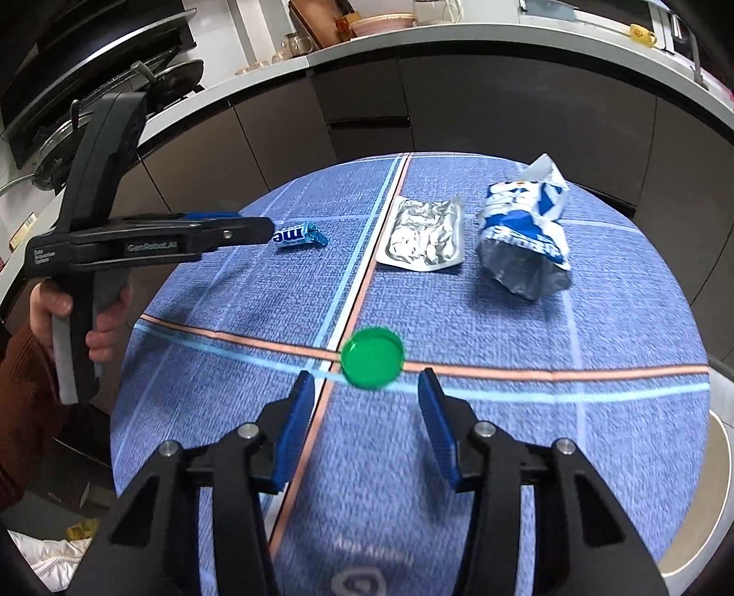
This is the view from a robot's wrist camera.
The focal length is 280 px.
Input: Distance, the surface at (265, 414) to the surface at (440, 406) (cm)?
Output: about 6.0 cm
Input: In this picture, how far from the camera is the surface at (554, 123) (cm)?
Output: about 45.0 cm
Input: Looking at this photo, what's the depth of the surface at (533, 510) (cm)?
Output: about 9.0 cm
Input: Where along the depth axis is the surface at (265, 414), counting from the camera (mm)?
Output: about 87 mm
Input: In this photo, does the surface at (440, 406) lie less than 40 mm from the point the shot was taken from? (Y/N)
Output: N
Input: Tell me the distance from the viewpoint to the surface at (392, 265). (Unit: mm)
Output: about 216 mm
